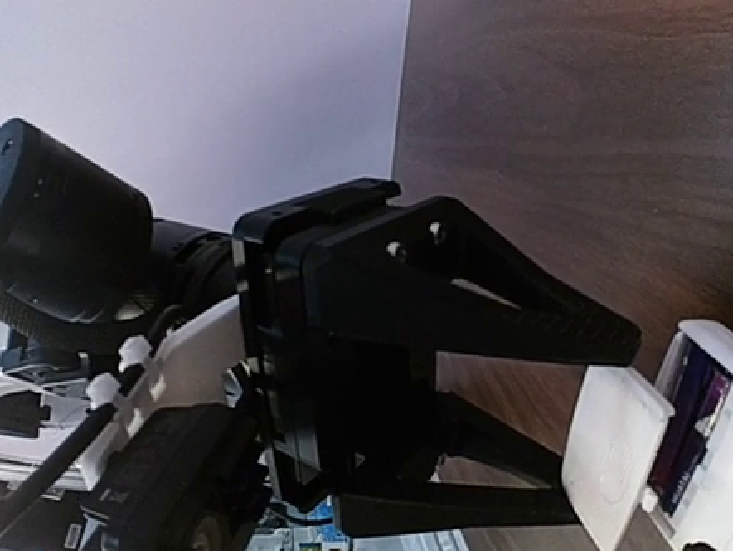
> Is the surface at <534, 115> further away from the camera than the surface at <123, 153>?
no
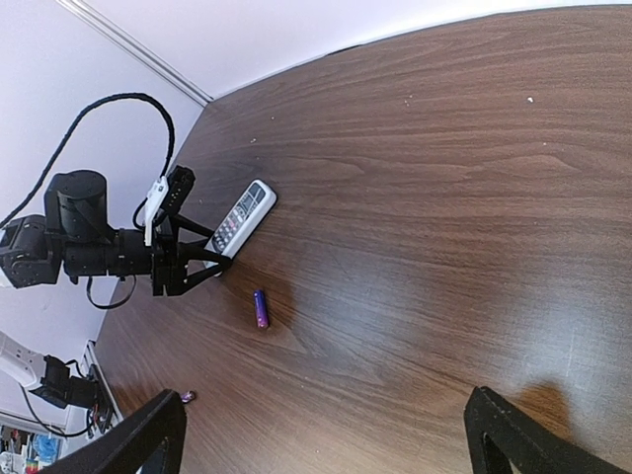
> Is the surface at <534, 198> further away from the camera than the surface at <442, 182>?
no
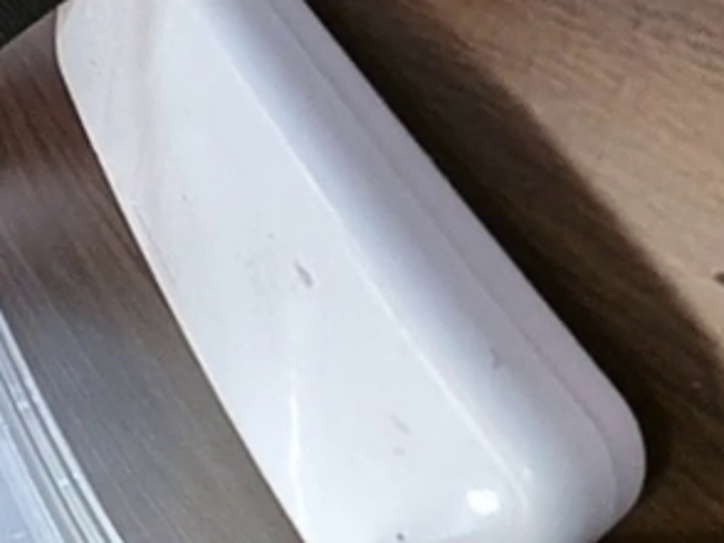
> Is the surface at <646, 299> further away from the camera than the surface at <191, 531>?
no
